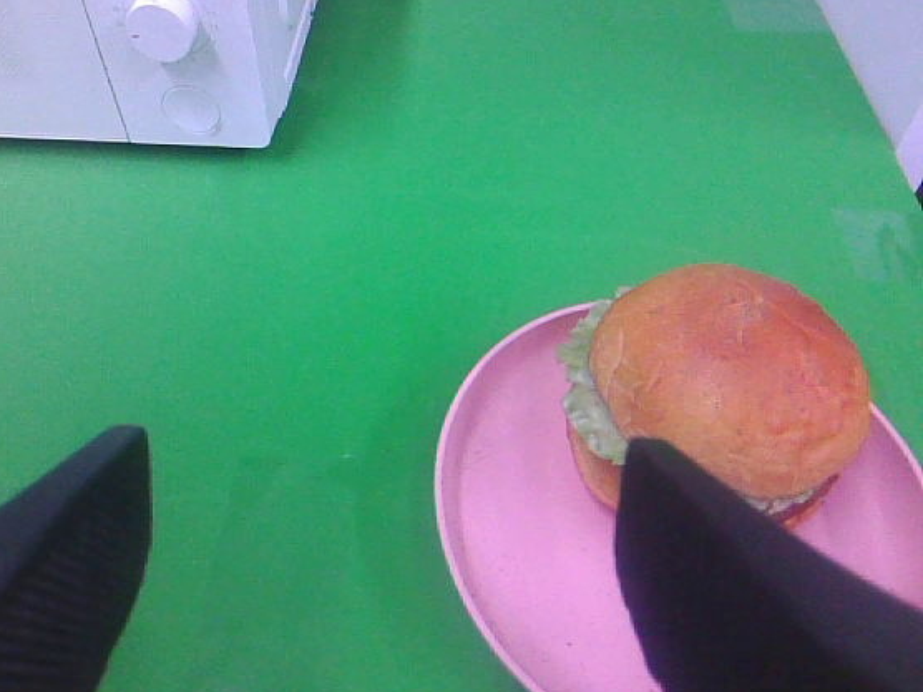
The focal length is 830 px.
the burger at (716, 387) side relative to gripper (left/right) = right
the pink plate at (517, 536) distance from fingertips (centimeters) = 26.3
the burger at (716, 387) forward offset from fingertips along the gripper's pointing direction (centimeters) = 16.4
